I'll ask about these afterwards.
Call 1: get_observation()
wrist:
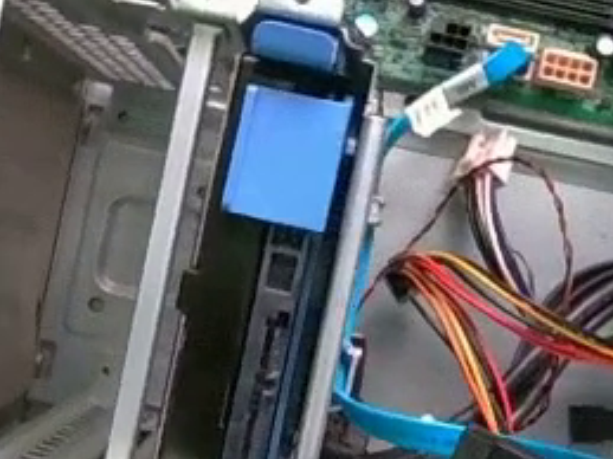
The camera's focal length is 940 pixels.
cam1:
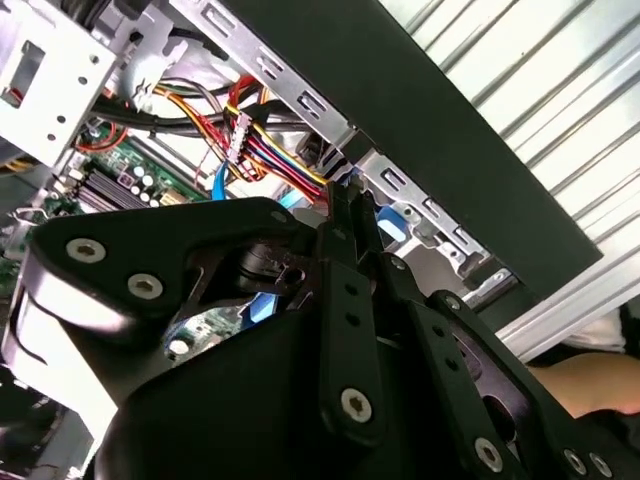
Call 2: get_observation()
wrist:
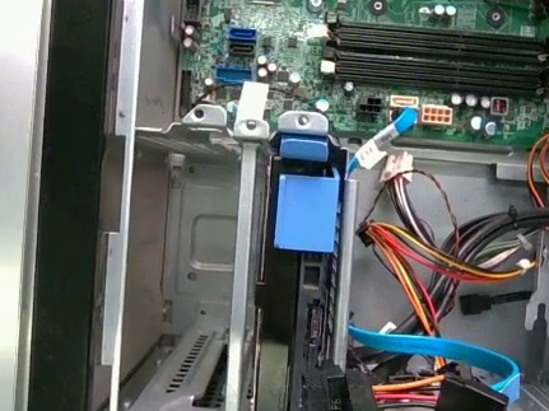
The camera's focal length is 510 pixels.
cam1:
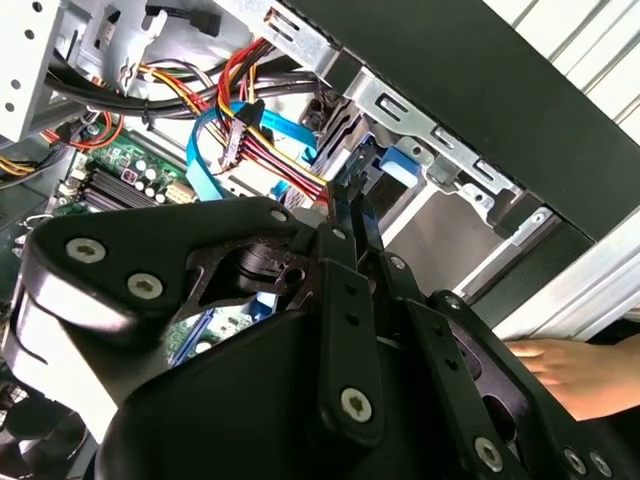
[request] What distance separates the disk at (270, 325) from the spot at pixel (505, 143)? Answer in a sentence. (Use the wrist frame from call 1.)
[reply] Measured in 3D, the distance from the disk at (270, 325) to the spot at pixel (505, 143) is 6.4 in.
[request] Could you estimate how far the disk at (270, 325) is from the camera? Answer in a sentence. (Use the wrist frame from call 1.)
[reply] Relative to the camera, the disk at (270, 325) sits at a depth of 7.5 in.
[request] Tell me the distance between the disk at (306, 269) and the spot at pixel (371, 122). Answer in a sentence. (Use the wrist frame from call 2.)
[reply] The real-world distance between the disk at (306, 269) and the spot at pixel (371, 122) is approximately 6.2 in.
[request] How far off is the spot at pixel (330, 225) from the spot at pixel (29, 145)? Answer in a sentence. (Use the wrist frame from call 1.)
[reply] The spot at pixel (29, 145) and the spot at pixel (330, 225) are 5.1 in apart.
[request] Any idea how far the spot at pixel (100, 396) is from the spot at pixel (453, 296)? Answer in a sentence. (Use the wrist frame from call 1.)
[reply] The segment joining the spot at pixel (100, 396) and the spot at pixel (453, 296) has a length of 5.3 in.
